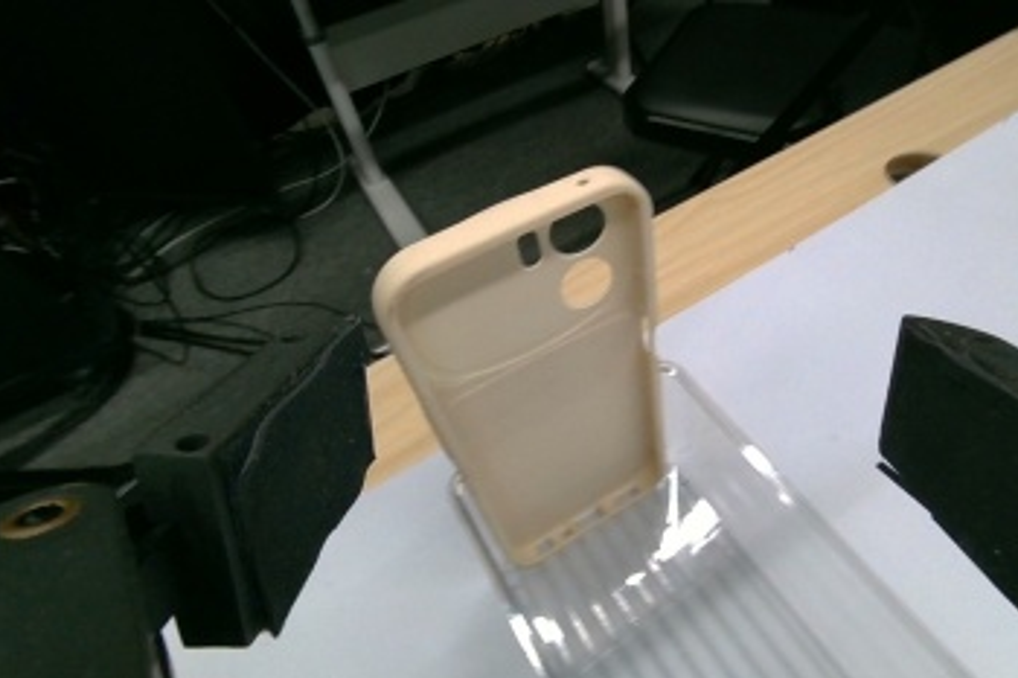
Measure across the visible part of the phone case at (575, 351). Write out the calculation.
Physical size ~ 8.0 cm
Edge pixels: (432, 423), (656, 311)
Apparent size = sqrt((656 - 432)**2 + (423 - 311)**2) = 250 px
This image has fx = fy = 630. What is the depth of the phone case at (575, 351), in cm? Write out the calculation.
Distance = focal length * physical size / apparent size = 630 * 8.0 / 250 = 20.2 cm
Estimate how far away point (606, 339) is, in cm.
21.8
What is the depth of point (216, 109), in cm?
127.5
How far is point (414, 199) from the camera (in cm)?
153.0
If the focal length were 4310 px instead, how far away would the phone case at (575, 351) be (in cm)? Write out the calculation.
Distance = focal length * physical size / apparent size = 4310 * 8.0 / 250 = 137.9 cm
